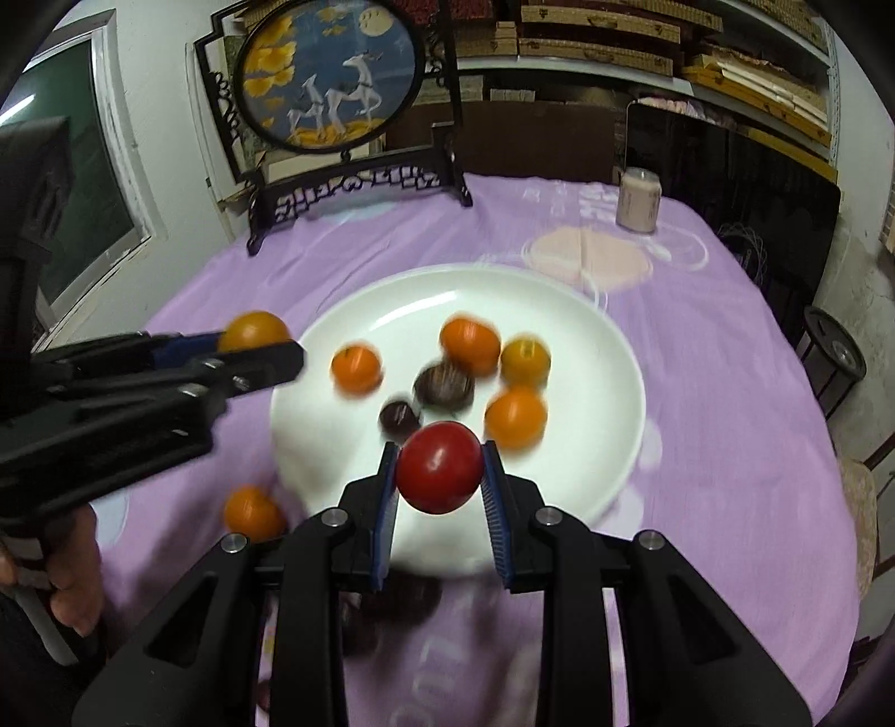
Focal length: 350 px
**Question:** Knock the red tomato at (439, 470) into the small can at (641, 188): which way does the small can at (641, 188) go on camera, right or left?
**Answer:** right

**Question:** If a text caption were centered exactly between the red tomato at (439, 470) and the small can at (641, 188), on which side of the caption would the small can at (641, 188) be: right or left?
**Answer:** right

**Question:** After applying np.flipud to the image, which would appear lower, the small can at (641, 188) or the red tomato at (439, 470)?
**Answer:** the small can

